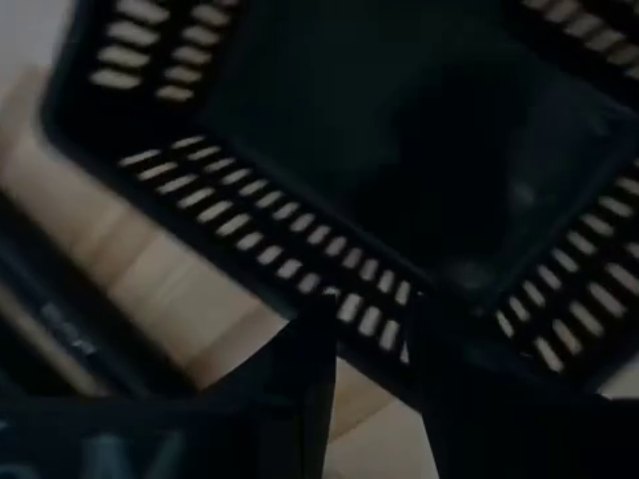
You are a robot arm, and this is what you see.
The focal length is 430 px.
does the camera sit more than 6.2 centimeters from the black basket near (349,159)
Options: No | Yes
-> Yes
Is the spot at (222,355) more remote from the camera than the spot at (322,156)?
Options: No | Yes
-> Yes
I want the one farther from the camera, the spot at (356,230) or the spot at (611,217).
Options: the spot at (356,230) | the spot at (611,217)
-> the spot at (356,230)
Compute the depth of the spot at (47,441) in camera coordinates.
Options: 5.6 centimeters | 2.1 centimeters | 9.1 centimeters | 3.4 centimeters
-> 3.4 centimeters
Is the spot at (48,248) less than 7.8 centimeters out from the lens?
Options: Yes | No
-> No
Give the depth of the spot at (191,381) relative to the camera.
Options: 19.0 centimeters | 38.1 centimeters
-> 19.0 centimeters
